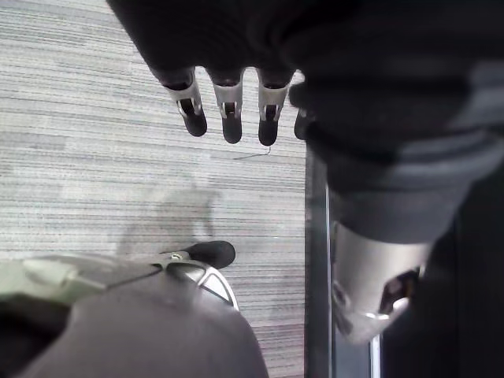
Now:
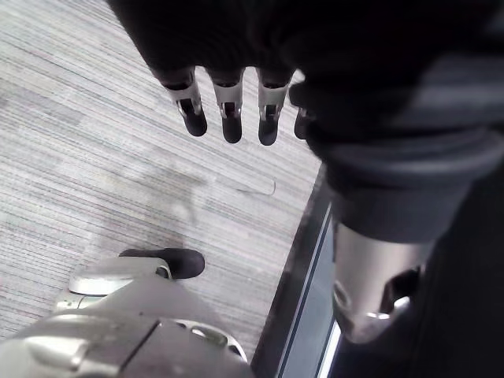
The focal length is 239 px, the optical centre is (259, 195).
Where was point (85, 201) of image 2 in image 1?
[97, 216]
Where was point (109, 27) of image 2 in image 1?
[60, 46]
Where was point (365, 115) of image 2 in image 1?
on the gripper
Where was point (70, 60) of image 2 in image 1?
[35, 90]
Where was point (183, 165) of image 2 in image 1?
[175, 154]
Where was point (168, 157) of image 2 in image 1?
[158, 150]
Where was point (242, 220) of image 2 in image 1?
[250, 187]
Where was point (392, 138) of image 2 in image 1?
on the gripper
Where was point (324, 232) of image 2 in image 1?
hidden
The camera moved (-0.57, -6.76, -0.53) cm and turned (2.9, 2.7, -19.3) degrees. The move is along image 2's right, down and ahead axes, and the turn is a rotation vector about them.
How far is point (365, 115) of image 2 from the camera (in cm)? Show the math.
In image 1: it moves with the camera, so can't triangulate
Estimated depth ≈ 5.6 cm
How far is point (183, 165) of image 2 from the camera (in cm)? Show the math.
In image 1: (175, 154)
Lens distortion: small
Corrected for the turn = (175, 154) rotated by (-2.9, -2.7, 19.3) degrees = (180, 138)
Disparity in y = 138 - 165 = -27 px
Pixels from centre = 138 - 195 = -57 px
Depth = (focal length * move down - pixels from centre * move ahead) / disparity = (239 * (-6.76) - (-57) * (-0.53)) / (-27) = (-1615.64 - 30.21) / (-27) = -1645.85 / (-27) = 61.0 cm
